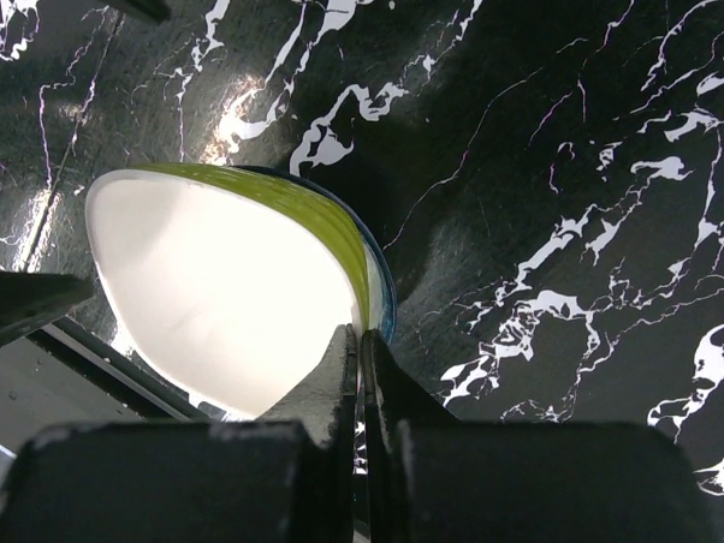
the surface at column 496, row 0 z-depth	0.193m
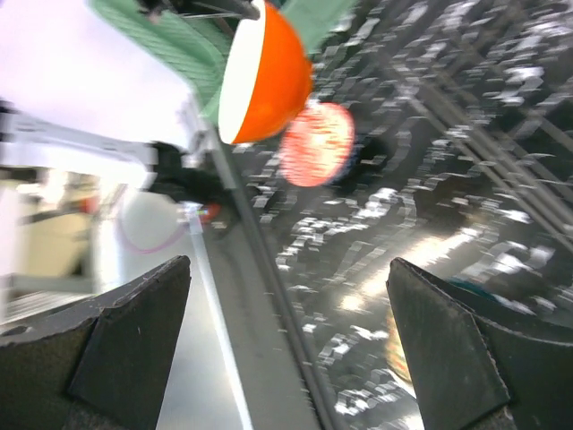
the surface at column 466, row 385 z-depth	0.083m
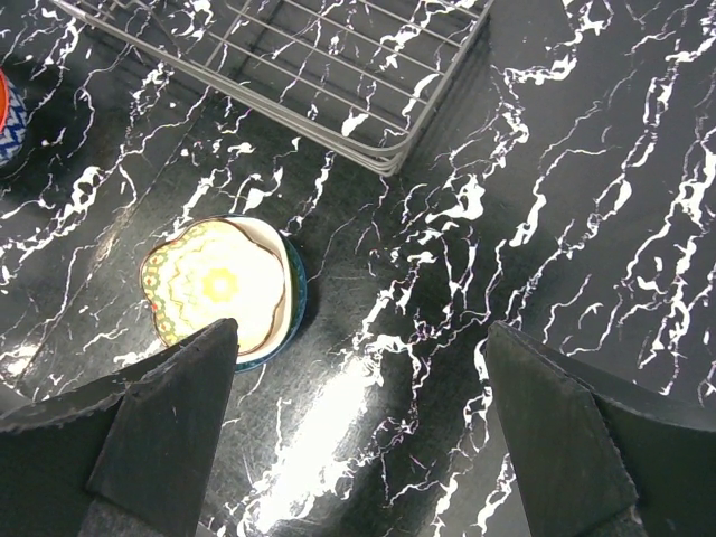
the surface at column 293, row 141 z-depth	0.395m
